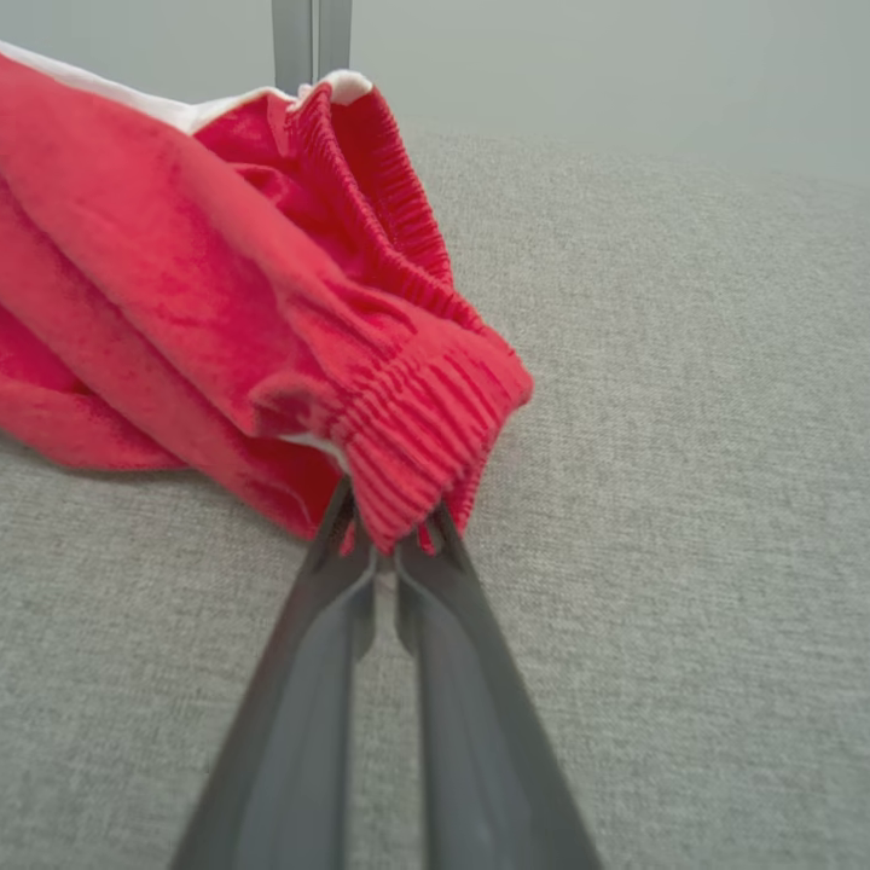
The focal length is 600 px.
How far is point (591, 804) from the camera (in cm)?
10.8
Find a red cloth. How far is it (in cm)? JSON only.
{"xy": [167, 294], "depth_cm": 11.5}
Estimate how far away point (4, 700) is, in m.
0.11
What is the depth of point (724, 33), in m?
0.51
